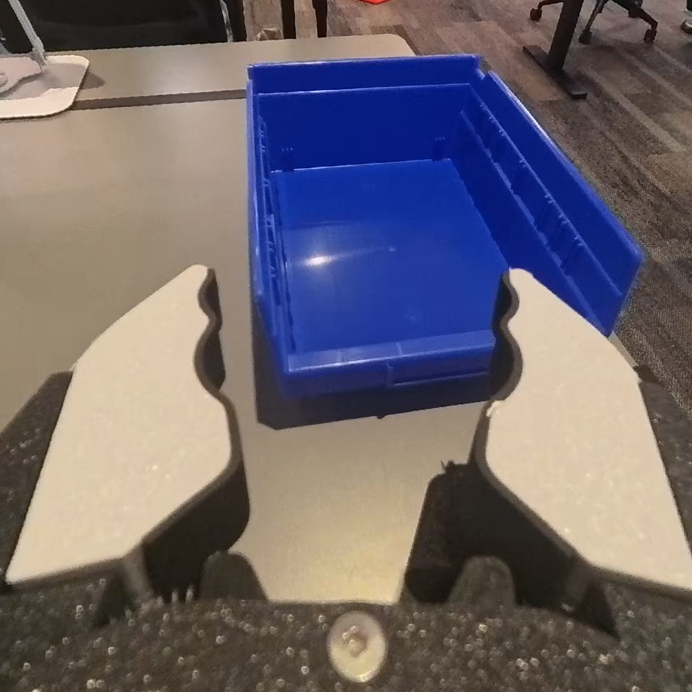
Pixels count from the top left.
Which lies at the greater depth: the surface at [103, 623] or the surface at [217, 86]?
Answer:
the surface at [217, 86]
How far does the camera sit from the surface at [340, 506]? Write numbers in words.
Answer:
two hundred eighty-eight millimetres
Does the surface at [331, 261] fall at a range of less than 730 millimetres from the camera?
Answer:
yes
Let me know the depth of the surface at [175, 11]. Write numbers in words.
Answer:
one thousand seventy-eight millimetres
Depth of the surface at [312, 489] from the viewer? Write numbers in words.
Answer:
two hundred ninety-four millimetres
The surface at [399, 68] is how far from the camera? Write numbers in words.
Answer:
four hundred twenty-nine millimetres
